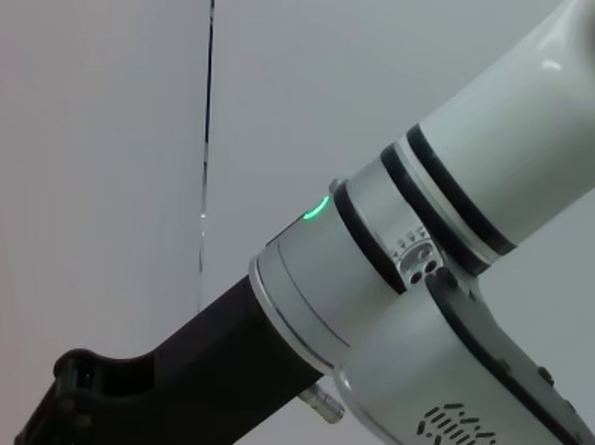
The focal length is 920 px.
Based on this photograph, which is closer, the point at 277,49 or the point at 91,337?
the point at 91,337

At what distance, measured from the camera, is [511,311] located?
80.8 cm

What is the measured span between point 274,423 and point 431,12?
1.362ft

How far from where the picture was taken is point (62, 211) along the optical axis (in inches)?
28.97

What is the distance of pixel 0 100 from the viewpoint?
677 millimetres

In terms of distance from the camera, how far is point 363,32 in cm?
88.1

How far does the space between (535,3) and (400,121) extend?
6.34 inches

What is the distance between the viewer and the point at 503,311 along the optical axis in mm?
810

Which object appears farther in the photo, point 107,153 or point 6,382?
point 107,153

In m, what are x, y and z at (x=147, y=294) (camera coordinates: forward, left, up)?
(0.841, 0.135, -0.066)

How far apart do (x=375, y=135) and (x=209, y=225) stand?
19.0cm

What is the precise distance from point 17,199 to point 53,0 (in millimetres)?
162

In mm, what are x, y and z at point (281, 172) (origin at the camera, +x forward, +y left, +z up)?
(897, 15, 49)

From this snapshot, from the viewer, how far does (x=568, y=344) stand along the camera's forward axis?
789mm

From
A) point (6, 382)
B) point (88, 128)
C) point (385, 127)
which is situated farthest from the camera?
point (385, 127)

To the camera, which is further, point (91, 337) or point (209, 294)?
point (209, 294)

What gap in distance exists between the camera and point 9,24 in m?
0.687

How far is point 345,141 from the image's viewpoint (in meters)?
0.878

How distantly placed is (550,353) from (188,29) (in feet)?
1.504

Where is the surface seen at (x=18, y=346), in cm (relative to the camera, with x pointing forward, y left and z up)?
(68.9, 20.3, -9.1)

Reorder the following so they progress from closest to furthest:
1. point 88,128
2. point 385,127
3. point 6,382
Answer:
point 6,382 < point 88,128 < point 385,127

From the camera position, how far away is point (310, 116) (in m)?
0.893

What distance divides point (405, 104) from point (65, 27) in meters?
0.310
